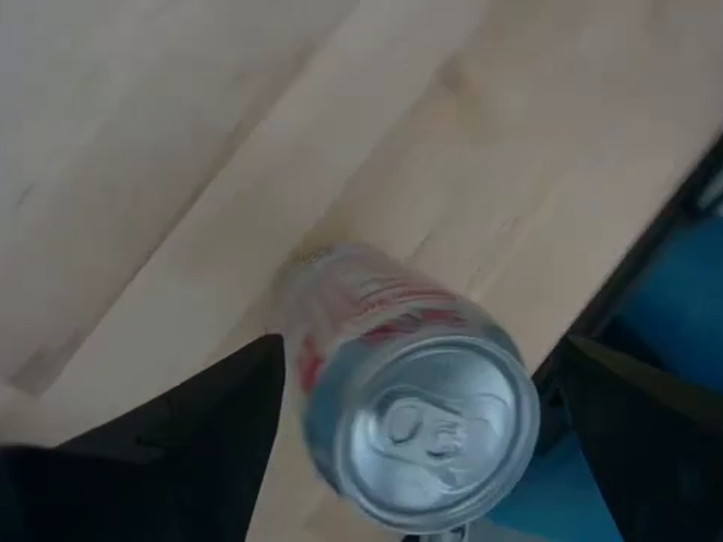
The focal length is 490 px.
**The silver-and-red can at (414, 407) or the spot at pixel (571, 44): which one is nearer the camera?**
silver-and-red can at (414, 407)

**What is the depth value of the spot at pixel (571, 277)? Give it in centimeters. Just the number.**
27.3

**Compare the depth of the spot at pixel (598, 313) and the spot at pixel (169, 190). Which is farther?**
spot at pixel (598, 313)

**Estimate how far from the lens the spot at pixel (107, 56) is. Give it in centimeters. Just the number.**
19.7

